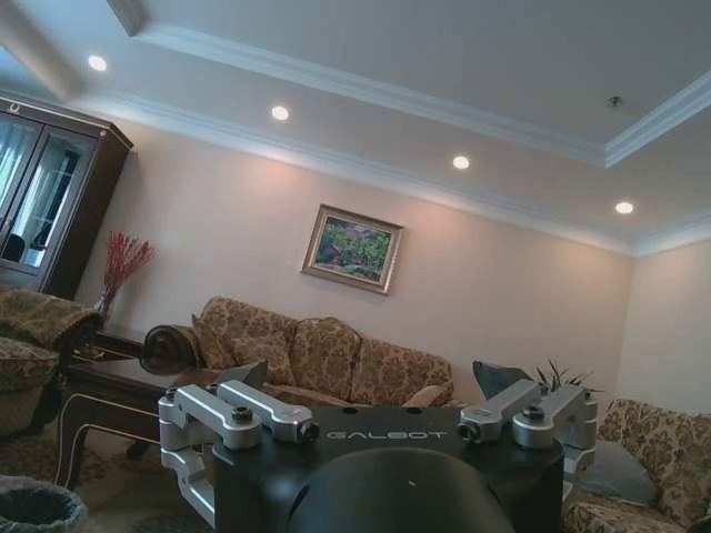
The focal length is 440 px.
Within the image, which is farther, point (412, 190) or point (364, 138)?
point (412, 190)

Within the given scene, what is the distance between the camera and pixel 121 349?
8.883 ft

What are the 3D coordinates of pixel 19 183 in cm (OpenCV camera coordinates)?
(-251.1, -65.2, 325.4)

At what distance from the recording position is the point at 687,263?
3338 millimetres

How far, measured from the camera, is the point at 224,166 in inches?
150.82

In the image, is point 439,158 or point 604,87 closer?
point 604,87

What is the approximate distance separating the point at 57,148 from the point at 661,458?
14.556 feet

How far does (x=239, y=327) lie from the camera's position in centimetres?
328.1

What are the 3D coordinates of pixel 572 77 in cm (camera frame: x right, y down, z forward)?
(124.5, -108.0, 240.7)

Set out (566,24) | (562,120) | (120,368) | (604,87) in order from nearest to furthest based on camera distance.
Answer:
(120,368) → (566,24) → (604,87) → (562,120)

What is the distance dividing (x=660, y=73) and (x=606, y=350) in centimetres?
237.6

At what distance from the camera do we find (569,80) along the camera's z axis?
2443 mm

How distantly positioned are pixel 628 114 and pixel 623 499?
6.988ft

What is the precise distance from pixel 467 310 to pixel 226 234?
2.170m

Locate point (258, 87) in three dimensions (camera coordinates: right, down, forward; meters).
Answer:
(-0.669, -1.326, 3.135)

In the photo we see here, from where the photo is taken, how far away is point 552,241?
12.807 feet

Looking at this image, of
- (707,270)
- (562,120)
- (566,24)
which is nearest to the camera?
(566,24)

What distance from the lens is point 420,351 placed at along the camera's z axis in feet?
11.185

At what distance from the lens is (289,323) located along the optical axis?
336.9 cm

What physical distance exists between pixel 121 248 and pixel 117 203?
0.515m

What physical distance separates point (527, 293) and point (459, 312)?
640 mm

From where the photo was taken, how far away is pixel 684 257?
3384 millimetres

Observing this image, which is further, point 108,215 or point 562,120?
point 108,215
